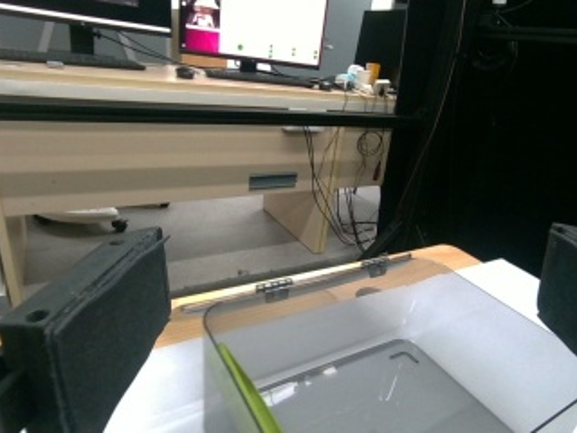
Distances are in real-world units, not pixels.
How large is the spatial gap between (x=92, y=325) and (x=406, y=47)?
1.391 meters

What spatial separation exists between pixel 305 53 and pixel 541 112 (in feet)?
3.214

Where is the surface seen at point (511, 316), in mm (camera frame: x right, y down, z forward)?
(178, 80, 301)

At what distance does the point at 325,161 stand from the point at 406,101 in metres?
0.426

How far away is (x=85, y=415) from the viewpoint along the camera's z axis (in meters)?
0.064

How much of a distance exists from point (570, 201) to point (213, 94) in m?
1.204

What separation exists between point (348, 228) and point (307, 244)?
0.228 metres

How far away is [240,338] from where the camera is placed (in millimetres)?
299

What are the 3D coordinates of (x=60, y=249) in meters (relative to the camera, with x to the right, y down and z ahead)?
(-0.947, 0.139, 1.685)

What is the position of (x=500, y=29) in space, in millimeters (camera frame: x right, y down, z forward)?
(682, -601, 1209)

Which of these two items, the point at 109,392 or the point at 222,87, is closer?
the point at 109,392

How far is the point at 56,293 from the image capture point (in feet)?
0.215

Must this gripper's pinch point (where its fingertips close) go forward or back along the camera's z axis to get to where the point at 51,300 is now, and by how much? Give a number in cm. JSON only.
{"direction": "back", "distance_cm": 4.9}

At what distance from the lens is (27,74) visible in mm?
1088

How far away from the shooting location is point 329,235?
1.905 metres

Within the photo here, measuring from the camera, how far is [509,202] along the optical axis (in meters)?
1.381

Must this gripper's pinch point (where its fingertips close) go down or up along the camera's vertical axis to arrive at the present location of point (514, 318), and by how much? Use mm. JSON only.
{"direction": "down", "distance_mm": 73}

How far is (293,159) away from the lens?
61.91 inches

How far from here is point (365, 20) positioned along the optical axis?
2.066 m

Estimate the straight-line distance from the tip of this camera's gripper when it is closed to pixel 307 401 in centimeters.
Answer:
25.6

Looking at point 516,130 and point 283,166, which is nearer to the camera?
point 516,130

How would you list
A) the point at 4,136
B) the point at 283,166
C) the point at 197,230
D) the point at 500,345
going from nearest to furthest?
the point at 500,345, the point at 4,136, the point at 283,166, the point at 197,230

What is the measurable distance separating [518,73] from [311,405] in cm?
139.1

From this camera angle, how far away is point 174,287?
59.30 inches

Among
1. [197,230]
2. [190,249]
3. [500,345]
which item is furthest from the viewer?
[197,230]

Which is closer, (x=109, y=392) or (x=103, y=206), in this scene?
(x=109, y=392)

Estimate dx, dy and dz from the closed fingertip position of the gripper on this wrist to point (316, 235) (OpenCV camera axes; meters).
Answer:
(0.116, 0.080, 1.709)
